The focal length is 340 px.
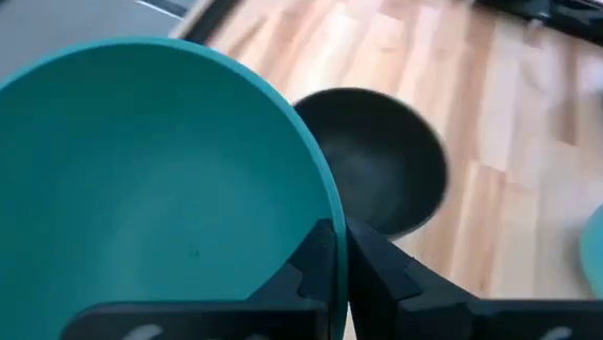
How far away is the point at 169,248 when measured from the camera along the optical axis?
0.498ft

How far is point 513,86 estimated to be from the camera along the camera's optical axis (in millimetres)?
466

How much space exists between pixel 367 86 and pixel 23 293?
1.285ft

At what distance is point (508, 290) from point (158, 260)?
0.342 meters

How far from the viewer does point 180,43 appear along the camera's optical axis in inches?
4.33

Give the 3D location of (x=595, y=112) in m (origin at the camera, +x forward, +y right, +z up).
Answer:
(0.462, 0.406, 0.079)

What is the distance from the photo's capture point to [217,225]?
5.87 inches

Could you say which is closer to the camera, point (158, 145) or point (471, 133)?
point (158, 145)

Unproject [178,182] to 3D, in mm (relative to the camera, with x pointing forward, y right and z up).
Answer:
(149, -54, -5)

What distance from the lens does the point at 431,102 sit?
0.436 m

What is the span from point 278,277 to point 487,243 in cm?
36.1

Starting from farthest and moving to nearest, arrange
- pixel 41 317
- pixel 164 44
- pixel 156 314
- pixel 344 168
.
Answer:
pixel 344 168
pixel 41 317
pixel 164 44
pixel 156 314

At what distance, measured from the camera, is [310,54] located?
0.450m

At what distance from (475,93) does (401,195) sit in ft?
0.770

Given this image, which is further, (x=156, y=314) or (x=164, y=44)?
(x=164, y=44)

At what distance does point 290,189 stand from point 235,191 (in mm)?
27

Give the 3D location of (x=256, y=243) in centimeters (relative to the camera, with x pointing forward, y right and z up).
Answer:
(14.5, -1.9, -3.1)

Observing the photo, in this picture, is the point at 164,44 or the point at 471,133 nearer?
the point at 164,44

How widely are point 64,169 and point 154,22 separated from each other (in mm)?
1720

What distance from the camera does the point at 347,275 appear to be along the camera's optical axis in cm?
9.2

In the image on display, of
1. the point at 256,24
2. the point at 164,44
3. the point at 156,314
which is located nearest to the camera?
the point at 156,314

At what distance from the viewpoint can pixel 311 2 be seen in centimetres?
49.4

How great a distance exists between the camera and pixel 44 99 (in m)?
0.120
